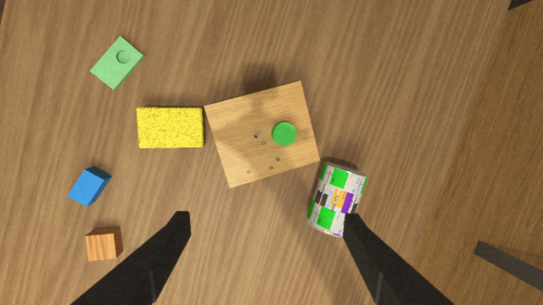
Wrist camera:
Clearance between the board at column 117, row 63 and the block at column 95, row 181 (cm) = 12.5
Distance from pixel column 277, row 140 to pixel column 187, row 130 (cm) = 13.7
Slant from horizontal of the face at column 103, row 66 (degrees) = 0
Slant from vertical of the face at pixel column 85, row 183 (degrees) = 90
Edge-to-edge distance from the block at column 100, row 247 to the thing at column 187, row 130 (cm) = 14.2
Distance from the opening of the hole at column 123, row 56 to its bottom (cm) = 0.7
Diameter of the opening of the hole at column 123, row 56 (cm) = 2.0
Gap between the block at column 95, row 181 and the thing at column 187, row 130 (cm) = 7.3
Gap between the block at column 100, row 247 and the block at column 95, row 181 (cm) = 4.6
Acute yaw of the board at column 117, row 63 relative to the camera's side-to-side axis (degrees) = 49
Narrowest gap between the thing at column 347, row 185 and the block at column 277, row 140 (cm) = 1.7
